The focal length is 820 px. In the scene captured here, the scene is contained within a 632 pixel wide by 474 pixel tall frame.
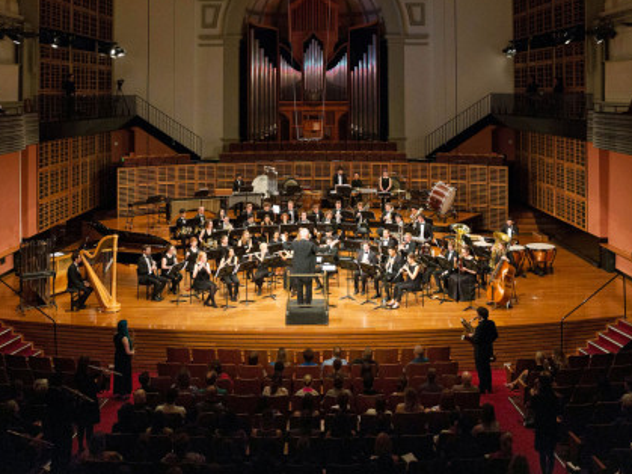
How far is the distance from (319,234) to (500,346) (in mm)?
4606

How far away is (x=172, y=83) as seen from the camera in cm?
2325

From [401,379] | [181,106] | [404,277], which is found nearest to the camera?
[401,379]

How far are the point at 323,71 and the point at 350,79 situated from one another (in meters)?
0.83

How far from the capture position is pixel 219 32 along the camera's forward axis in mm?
23238

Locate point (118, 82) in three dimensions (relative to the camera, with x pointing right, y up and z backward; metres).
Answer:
(-5.20, 4.07, -21.60)

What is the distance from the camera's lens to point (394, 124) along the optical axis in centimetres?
2381

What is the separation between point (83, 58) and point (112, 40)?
6.78 ft

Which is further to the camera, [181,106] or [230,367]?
[181,106]

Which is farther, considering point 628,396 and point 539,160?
point 539,160

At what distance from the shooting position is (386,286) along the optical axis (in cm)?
1347

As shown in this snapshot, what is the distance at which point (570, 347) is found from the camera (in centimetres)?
1256

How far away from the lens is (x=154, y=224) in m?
19.1

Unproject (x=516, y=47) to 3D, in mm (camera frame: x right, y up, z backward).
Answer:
(5081, 4796, -20871)

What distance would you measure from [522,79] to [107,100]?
37.3ft

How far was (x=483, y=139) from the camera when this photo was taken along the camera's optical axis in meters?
24.1

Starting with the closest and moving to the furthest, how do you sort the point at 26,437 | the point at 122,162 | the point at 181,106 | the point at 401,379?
1. the point at 26,437
2. the point at 401,379
3. the point at 122,162
4. the point at 181,106

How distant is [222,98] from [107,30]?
11.8ft

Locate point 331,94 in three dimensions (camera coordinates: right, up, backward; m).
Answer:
(0.44, 4.19, -24.19)

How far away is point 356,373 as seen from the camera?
9.84 metres

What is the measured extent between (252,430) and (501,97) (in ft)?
57.2

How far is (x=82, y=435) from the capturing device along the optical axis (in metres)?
8.57

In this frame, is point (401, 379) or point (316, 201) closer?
point (401, 379)
